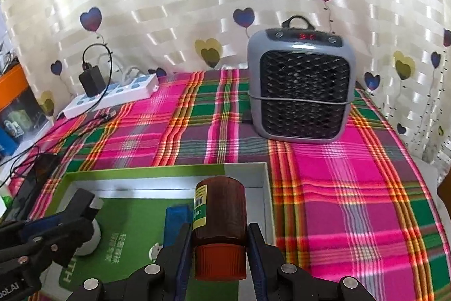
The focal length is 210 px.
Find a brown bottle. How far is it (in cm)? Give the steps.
Pixel: (223, 211)
Edge pixels: (219, 176), (219, 281)
Span in the image = 281 - 176 = 105 px
Actual span ≈ 5.7 cm
Distance from the camera = focal length · actual span / span in the image = 210 · 5.7 / 105 = 11.4 cm
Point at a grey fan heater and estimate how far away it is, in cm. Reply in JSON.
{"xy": [300, 86], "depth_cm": 17.8}
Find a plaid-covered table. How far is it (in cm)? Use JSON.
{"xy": [354, 187], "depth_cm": 18.7}
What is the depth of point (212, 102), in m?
0.329
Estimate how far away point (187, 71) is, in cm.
43.7
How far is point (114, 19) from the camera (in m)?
0.317
